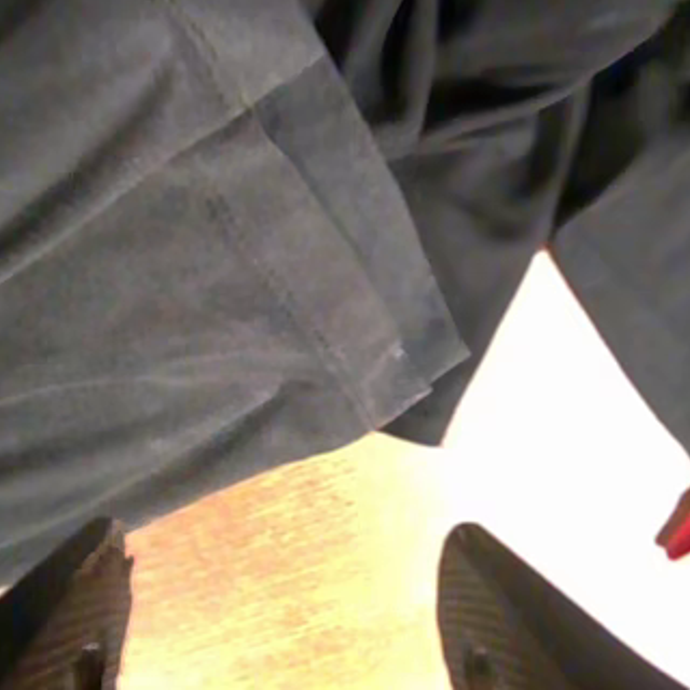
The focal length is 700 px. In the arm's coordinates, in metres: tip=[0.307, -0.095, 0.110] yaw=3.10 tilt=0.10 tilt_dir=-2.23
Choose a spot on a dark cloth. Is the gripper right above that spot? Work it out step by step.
Dark cloth: at (18, 290)
Where the gripper would land: (261, 280)
Gap right in the picture ≈ -0.072 m
Gap up in the picture ≈ -0.002 m
Picture right, in the arm's axes = (cos(yaw), sin(yaw)) = (cos(3.10), sin(3.10)) = (-0.999, 0.042)
Picture up, in the arm's axes = (-sin(yaw), cos(yaw)) = (-0.042, -0.999)
Move = gap right × picture right + gap up × picture up = -0.072 × (-0.999, 0.042) + (-0.002) × (-0.042, -0.999) = (0.072, -0.001) m
Target = tip + move = (0.307, -0.095) + (0.072, -0.001) = (0.379, -0.096) m
Length of the move = √(0.072² + (-0.001)²) = 0.072 m
Lined up (within 0.02 m)? 0.072 ≥ 0.02, so no
